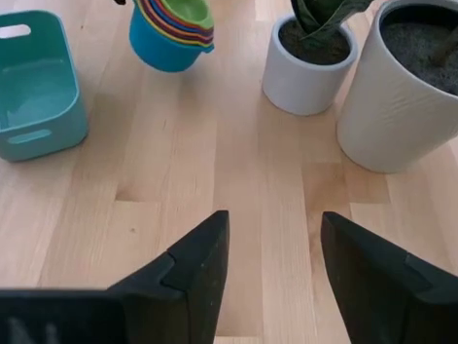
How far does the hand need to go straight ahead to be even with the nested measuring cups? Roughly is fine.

22 centimetres

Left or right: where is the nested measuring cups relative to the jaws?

left

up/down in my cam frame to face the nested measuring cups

up

